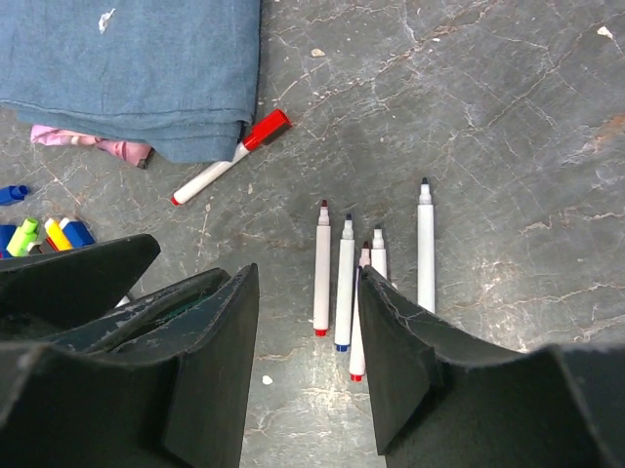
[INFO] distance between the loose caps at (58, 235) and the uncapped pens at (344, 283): 242 millimetres
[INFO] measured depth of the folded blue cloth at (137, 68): 253 millimetres
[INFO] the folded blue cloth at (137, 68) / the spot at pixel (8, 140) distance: 188 millimetres
